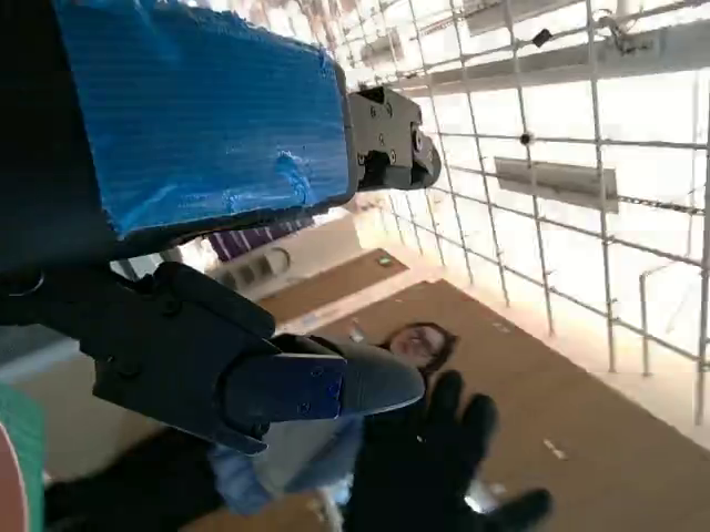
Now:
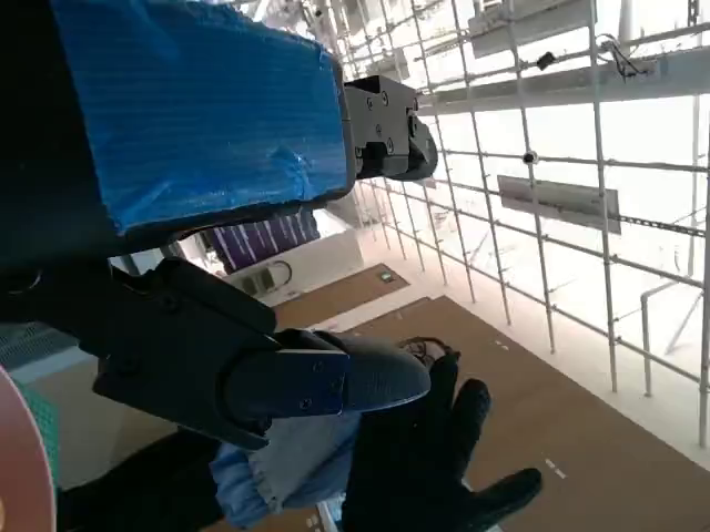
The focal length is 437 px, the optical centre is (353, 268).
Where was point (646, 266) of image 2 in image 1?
[644, 246]
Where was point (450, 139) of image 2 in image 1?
[446, 120]
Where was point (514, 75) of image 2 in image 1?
[510, 54]
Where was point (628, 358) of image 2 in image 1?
[626, 338]
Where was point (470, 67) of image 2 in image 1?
[466, 46]
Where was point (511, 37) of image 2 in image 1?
[507, 14]
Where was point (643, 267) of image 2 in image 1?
[642, 247]
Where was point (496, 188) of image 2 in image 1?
[493, 170]
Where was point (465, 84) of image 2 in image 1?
[460, 64]
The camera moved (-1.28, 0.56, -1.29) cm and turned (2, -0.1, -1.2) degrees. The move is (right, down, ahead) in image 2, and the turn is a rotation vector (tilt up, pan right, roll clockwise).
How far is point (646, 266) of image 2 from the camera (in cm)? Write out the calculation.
Match in image 1: (644, 246)
Lens distortion: small
Without the rotation = (644, 246) rotated by (-2, 0.1, 1.2) degrees = (645, 267)
Disparity in x = 645 - 646 = -1 px, too small to triangulate
Estimated depth: about 233.1 cm
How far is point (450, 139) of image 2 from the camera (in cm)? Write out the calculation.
Match in image 1: (446, 120)
Lens distortion: small
Without the rotation = (446, 120) rotated by (-2, 0.1, 1.2) degrees = (449, 139)
Disparity in x = 449 - 450 = -1 px, too small to triangulate
Estimated depth: about 369.2 cm
